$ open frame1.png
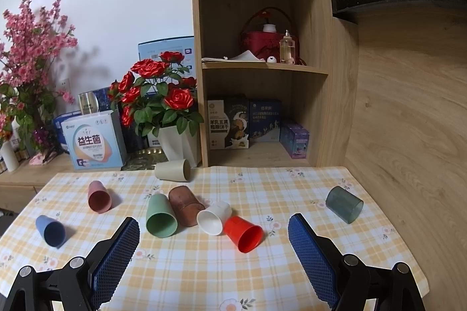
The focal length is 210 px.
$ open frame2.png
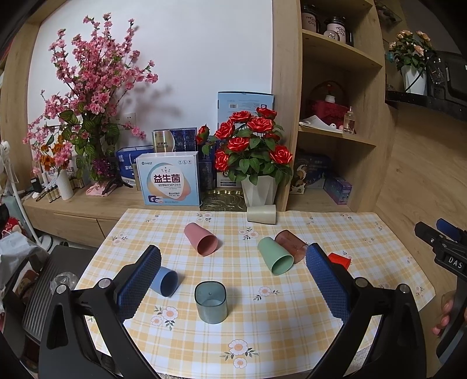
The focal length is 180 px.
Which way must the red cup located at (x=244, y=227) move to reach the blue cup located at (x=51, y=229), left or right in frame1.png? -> left
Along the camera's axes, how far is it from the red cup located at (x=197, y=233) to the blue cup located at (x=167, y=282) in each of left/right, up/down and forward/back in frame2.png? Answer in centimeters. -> left by 5.7 centimetres; down by 10.3 centimetres; back by 11.5 centimetres
